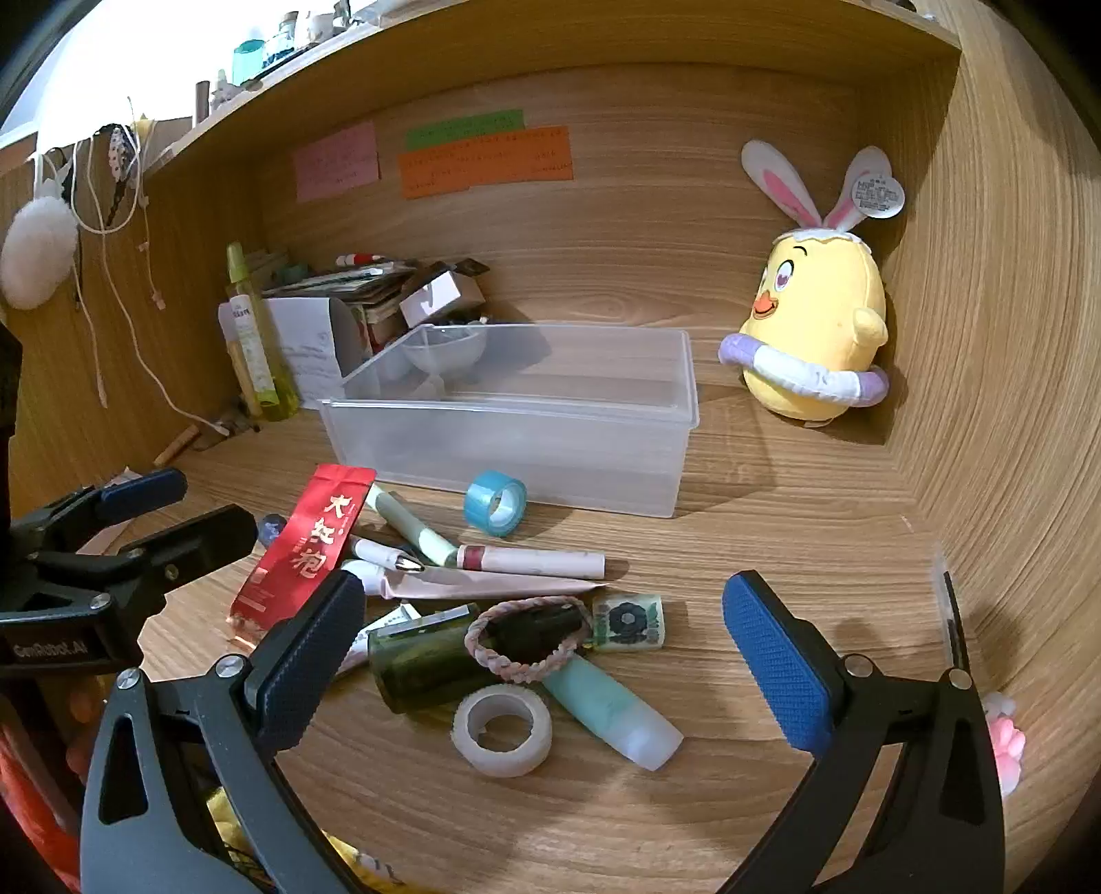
If the yellow chick plush located at (812,337) gets picked up only if it is not farther from the camera than the dark green bottle located at (440,659), does the yellow chick plush located at (812,337) get picked up?

no

For a loop over y counting up from 0 in top-left-origin pixel coordinates, which is reached first, the red tea packet located at (303,551) or the yellow chick plush located at (812,337)?

the yellow chick plush

From the middle of the image, which direction, left or right, should a sideways sweep go so that it meets the yellow chick plush located at (812,337) on its way to the border?

right

If the robot grabbed at the view's centre and missed the red tea packet located at (303,551), which way should the next attempt move, right or left?

left

Which side edge of the image is the white tape roll located at (502,729) not nearer to than the red tea packet located at (303,551), right or left?

left

